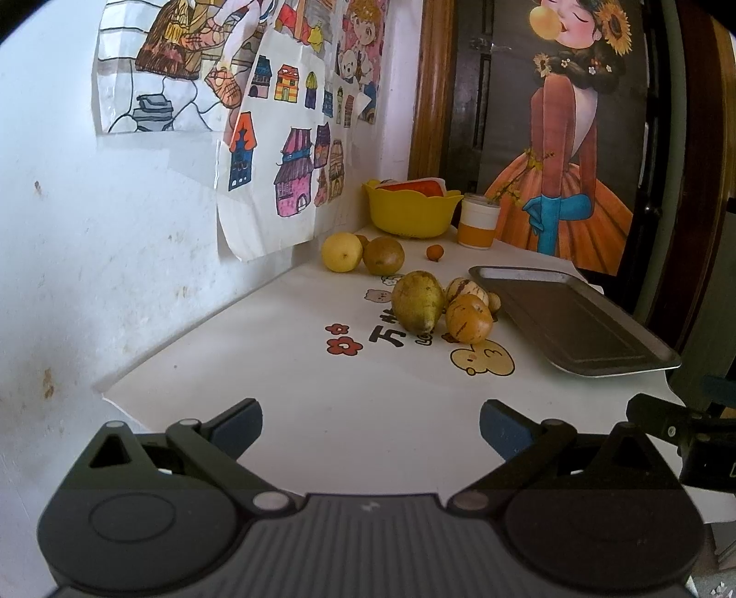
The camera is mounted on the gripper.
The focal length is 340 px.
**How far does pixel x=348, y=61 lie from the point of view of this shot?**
456 mm

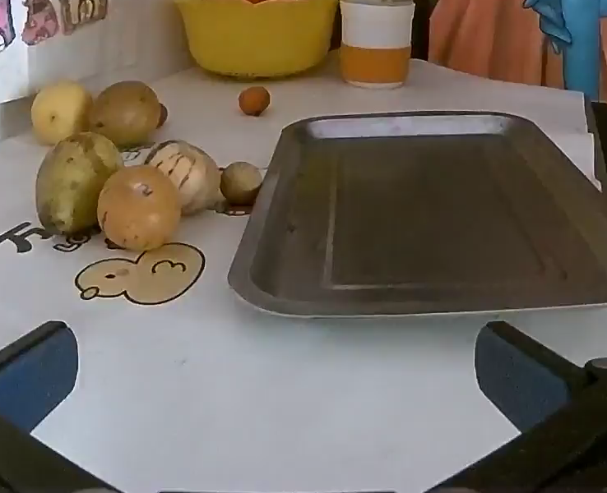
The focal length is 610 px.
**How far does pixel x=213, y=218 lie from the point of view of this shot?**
371 mm

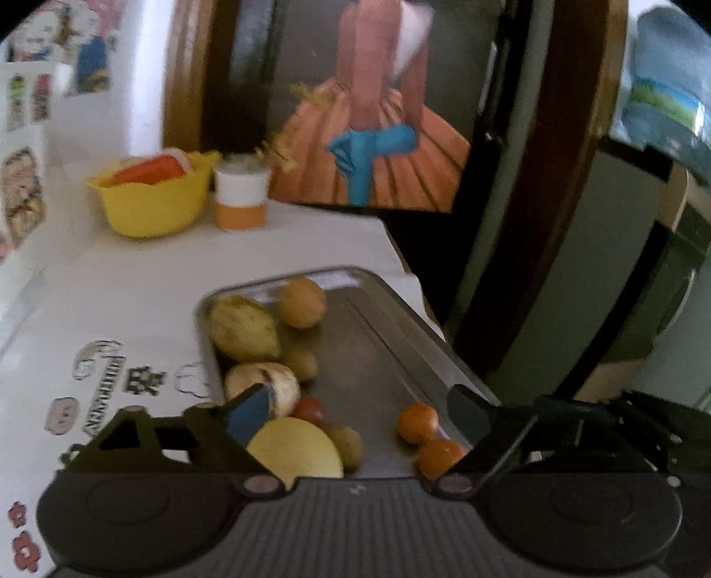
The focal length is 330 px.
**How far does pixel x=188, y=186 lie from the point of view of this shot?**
380 mm

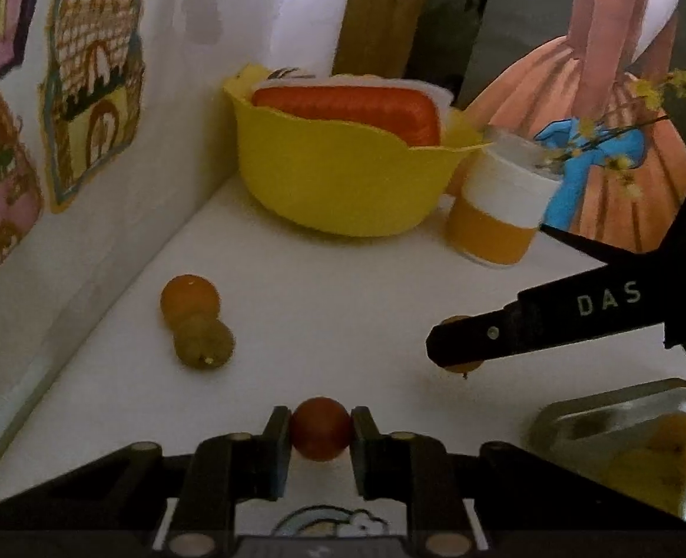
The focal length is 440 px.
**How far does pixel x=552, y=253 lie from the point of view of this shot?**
434 mm

